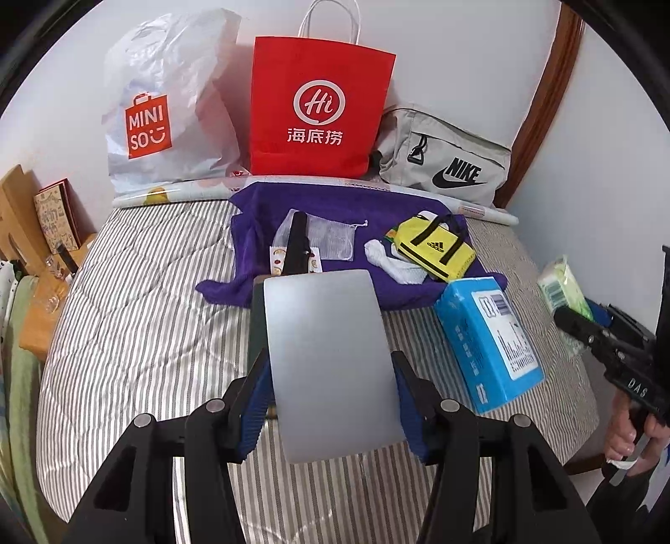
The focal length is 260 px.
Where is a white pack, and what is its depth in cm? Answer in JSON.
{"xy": [331, 360], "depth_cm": 9.9}
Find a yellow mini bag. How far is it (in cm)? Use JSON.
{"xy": [436, 247], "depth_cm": 32.2}
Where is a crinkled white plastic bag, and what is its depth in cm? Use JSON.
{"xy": [168, 105], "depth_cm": 24.1}
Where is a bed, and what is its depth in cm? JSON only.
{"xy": [126, 335], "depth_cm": 22.4}
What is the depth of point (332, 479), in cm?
18.7
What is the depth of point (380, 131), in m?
0.450
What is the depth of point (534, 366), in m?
0.222
